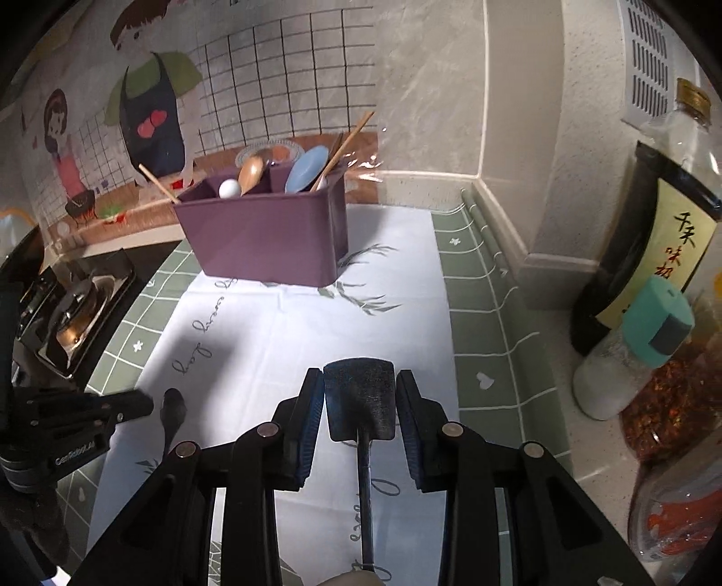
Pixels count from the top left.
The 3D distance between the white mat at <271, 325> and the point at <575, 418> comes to 28.0 cm.
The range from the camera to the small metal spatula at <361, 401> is 11.6 cm.
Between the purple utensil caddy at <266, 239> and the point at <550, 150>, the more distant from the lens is the purple utensil caddy at <266, 239>.
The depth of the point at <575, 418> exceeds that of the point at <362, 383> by 3.9 cm.
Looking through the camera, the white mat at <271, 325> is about 24.9 cm away.
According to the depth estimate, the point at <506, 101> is 21.0 cm from the camera.
